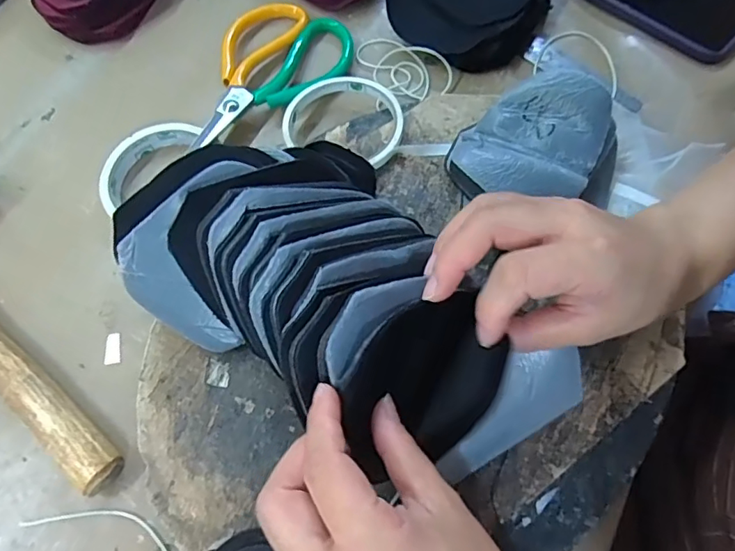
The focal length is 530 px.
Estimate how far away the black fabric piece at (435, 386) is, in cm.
24.9
